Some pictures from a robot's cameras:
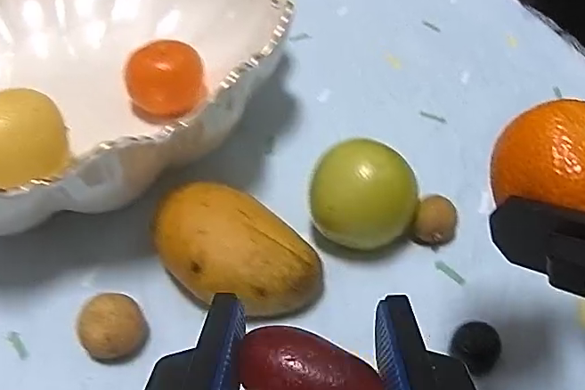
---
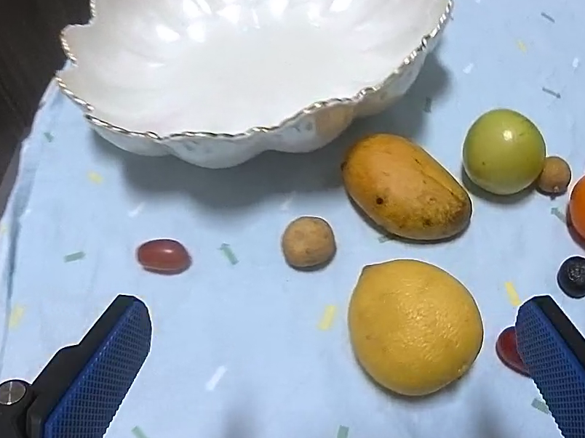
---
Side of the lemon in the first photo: left.
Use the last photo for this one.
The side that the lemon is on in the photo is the right.
